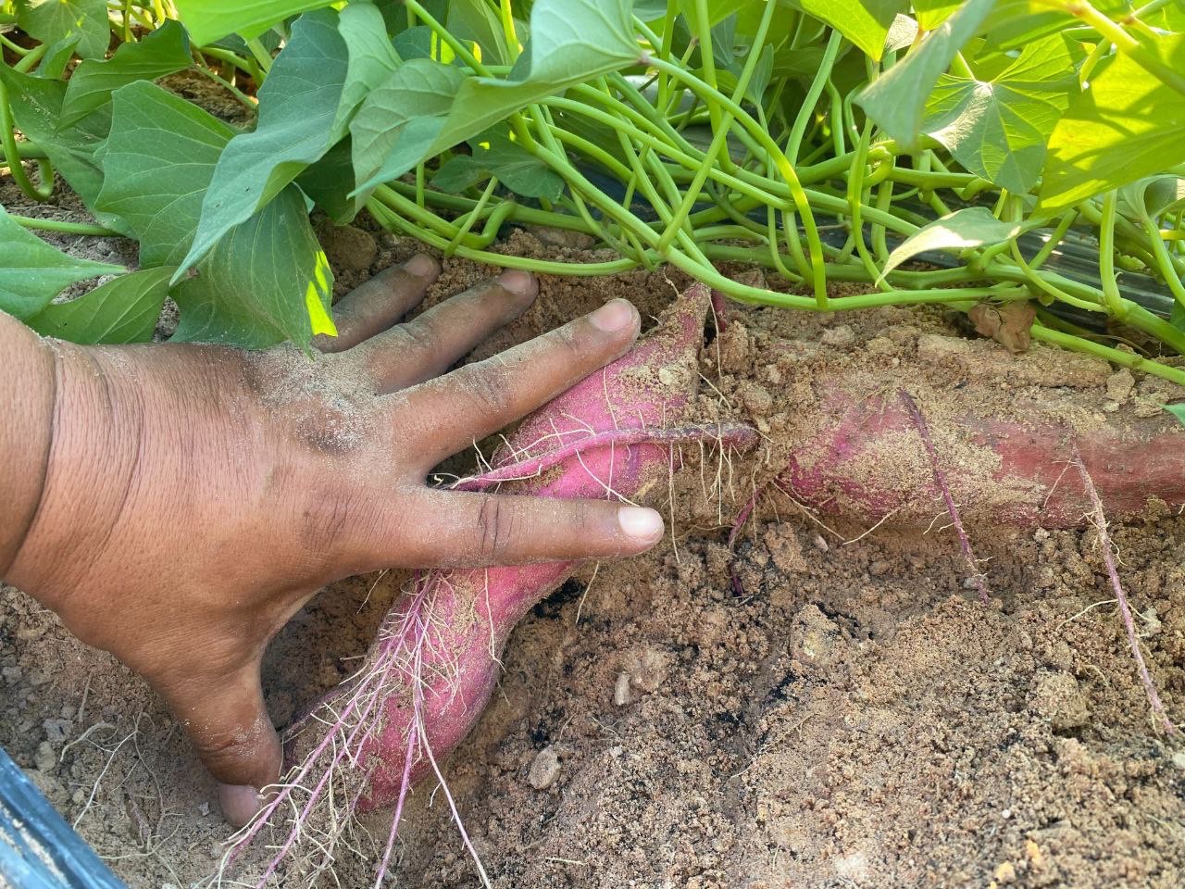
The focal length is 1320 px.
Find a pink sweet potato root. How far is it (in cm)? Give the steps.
Position in the image: (491, 602)
Endpoints: (359, 805), (707, 293)
Apparent size = √((707 - 359)² + (805 - 293)²) = 619 px
Real size ≈ 20.6 cm
Depth = focal length × real size / apparent size = 1320 × 20.6 / 619 = 43.9 cm
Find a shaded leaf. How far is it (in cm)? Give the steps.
Position in the image: (244, 258)
Endpoints: (114, 95), (304, 344)
Apparent size = √((304 - 114)² + (344 - 95)²) = 313 px
Real size ≈ 9.1 cm
Depth = focal length × real size / apparent size = 1320 × 9.1 / 313 = 38.4 cm
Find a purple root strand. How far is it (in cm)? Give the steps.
Position in the image: (605, 441)
Endpoints: (452, 486), (750, 427)
Apparent size = √((750 - 452)² + (486 - 427)²) = 304 px
Real size ≈ 10.1 cm
Depth = focal length × real size / apparent size = 1320 × 10.1 / 304 = 43.9 cm
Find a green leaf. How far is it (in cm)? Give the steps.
Position in the image: (279, 130)
Endpoints: (174, 279), (335, 13)
Apparent size = √((335 - 174)² + (279 - 13)²) = 311 px
Real size ≈ 8.3 cm
Depth = focal length × real size / apparent size = 1320 × 8.3 / 311 = 35.2 cm
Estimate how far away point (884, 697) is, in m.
0.412
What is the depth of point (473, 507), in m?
0.418
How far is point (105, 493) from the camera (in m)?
0.377
